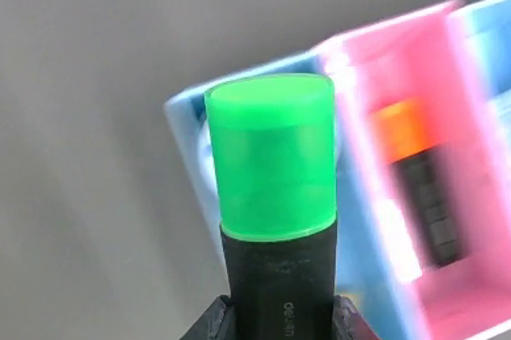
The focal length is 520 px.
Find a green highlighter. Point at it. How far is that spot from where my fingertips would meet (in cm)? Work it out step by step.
Where the fingertips would meet: at (283, 309), depth ~ 14.9 cm
Green highlighter: at (271, 122), depth ~ 10.1 cm
Ahead = object depth - fingertip depth = 10.1 - 14.9 = -4.8 cm
Right of the fingertips ~ -0.3 cm
Down from the fingertips ~ -4.2 cm
Total distance = sqrt(ahead**2 + right**2 + down**2) = sqrt((-4.8)**2 + (-0.3)**2 + (-4.2)**2) = 6.4 cm
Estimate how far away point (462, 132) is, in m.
0.285
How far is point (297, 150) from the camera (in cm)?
10.5
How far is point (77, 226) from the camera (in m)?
0.292
